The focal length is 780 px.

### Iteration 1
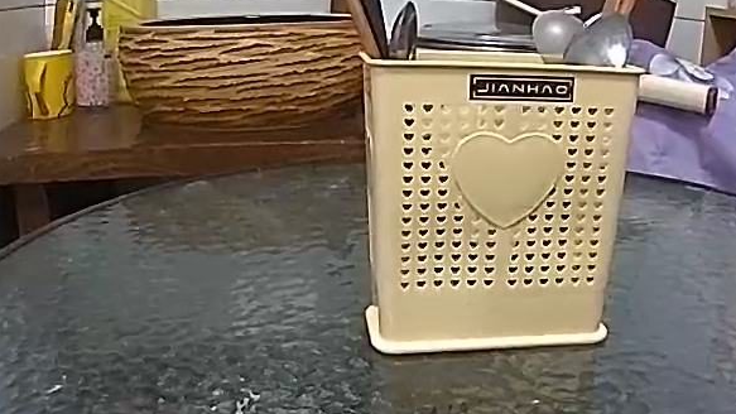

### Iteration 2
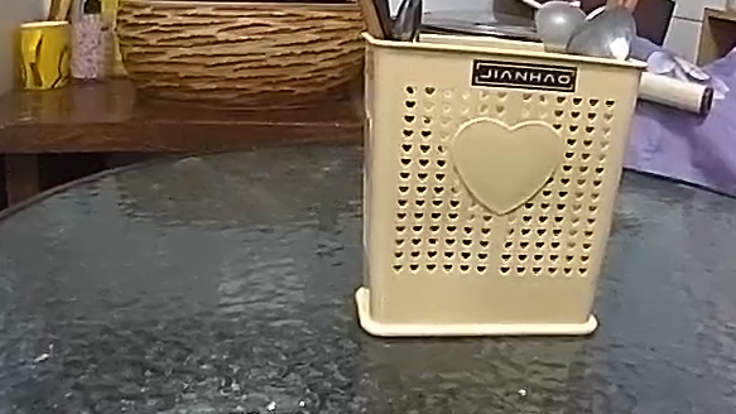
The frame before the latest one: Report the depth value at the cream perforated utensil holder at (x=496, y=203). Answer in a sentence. The cream perforated utensil holder at (x=496, y=203) lies at roughly 15.5 inches from the camera.
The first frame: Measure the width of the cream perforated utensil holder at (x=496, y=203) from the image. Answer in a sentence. The real-world width of the cream perforated utensil holder at (x=496, y=203) is close to 5.2 inches.
